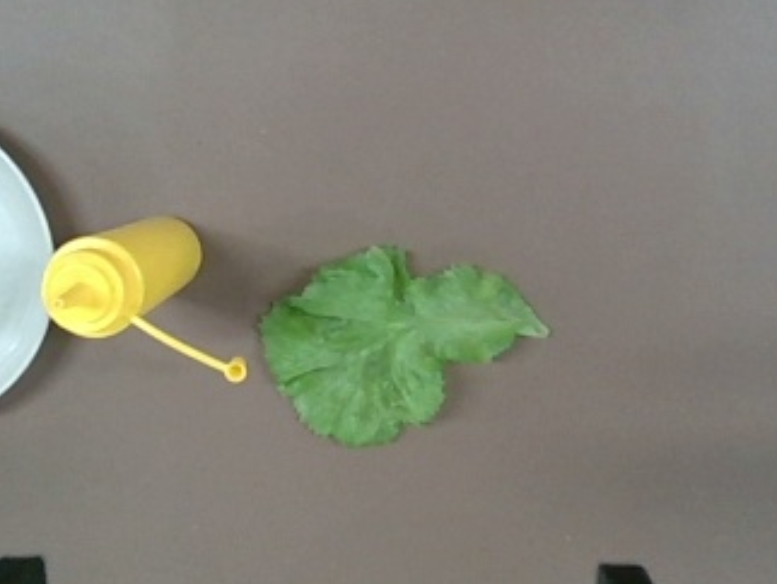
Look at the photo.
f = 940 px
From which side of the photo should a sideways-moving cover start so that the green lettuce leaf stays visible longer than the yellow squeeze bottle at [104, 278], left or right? left
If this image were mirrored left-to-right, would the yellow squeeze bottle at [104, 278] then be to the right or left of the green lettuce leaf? right
